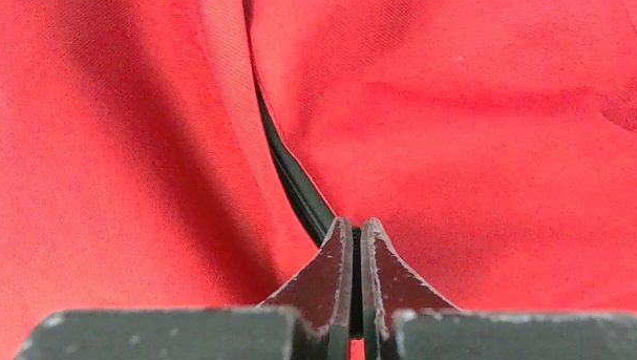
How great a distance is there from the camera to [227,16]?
18.4 cm

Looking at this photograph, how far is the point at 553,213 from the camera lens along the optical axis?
17.6cm

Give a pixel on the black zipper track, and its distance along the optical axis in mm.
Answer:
(290,175), 188 mm

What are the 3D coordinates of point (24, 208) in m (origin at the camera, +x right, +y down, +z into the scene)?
(-0.115, 0.011, 0.191)

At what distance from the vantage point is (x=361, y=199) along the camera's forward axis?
0.606 feet

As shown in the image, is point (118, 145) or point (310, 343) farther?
point (118, 145)

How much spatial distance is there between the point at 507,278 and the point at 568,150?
0.058m

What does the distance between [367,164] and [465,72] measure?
5.5 cm

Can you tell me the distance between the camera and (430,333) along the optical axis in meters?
0.033

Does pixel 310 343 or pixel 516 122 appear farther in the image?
pixel 516 122

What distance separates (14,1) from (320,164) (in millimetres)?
151

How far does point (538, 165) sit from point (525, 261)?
40 mm

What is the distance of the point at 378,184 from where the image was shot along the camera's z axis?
18.4 cm

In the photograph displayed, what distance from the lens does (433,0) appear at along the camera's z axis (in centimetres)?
18.3

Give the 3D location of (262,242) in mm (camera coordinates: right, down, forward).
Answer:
(-24, 28, 208)

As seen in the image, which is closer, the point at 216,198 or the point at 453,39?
the point at 453,39

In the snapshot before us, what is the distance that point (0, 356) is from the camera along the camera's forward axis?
185mm

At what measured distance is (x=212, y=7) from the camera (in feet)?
0.607
